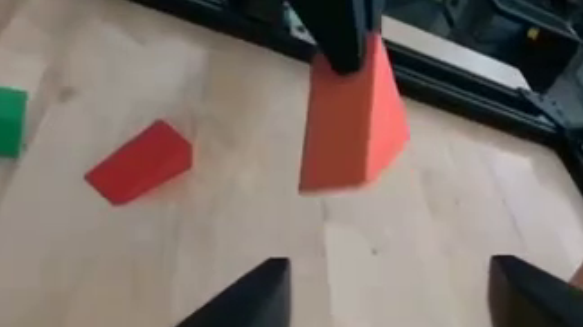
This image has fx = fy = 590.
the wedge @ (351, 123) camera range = 0.201 m
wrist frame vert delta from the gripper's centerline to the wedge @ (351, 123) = up: 0.003 m
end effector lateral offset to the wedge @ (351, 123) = left: 0.003 m
